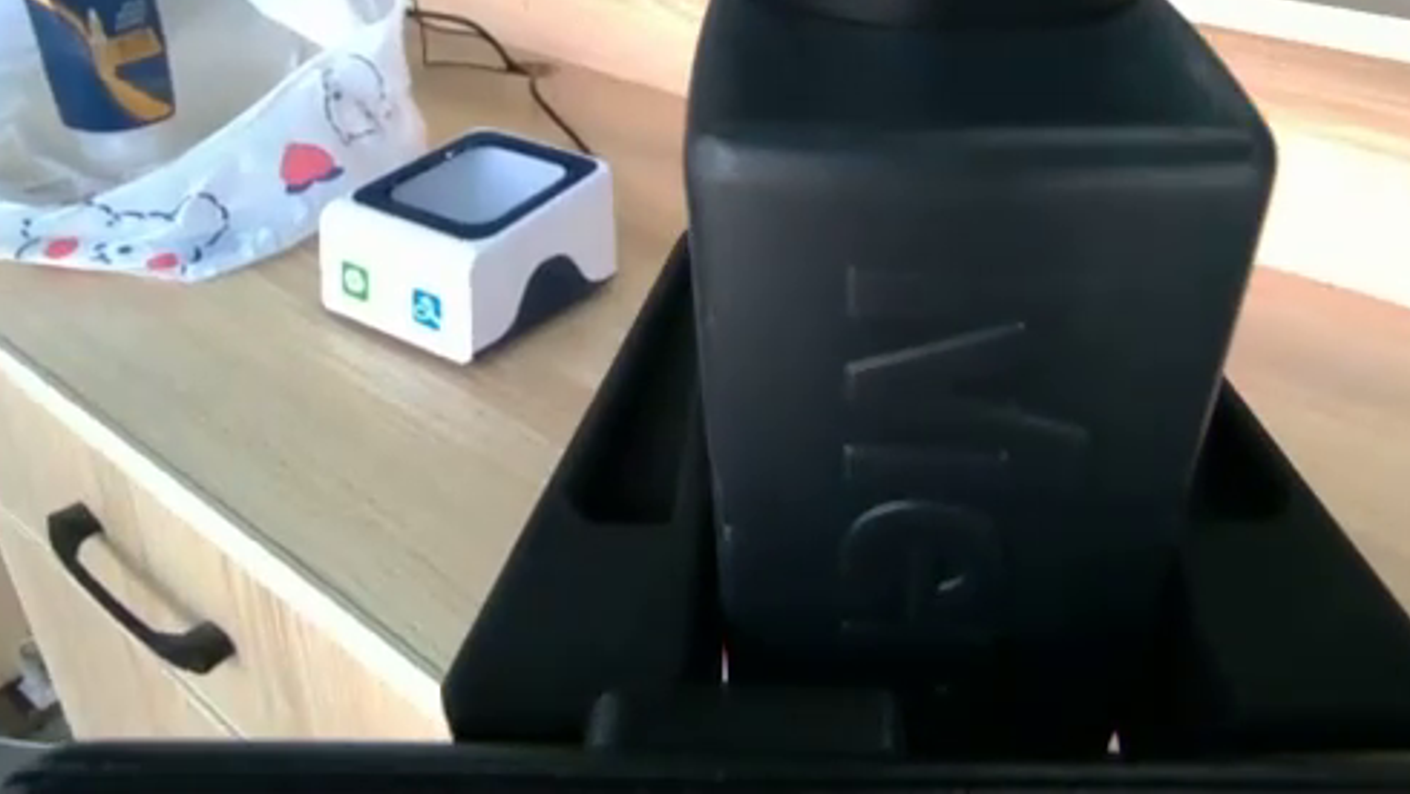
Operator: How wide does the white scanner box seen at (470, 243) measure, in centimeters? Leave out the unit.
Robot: 13.9
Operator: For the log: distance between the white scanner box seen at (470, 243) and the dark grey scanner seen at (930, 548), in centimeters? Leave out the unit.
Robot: 37.5
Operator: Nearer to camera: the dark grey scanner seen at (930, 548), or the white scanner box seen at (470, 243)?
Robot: dark grey scanner
